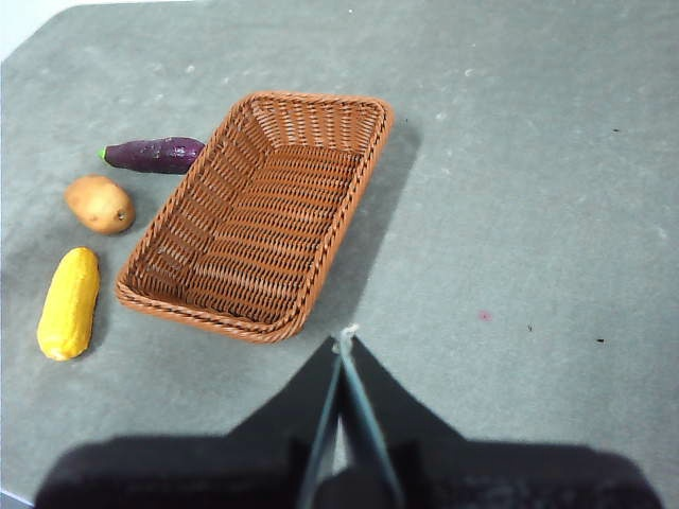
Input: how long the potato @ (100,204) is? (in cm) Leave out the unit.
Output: 7.9
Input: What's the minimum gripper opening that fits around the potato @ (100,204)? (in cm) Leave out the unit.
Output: 5.6
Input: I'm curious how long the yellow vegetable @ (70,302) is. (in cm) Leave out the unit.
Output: 12.5
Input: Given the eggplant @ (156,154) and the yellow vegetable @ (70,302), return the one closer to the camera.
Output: yellow vegetable
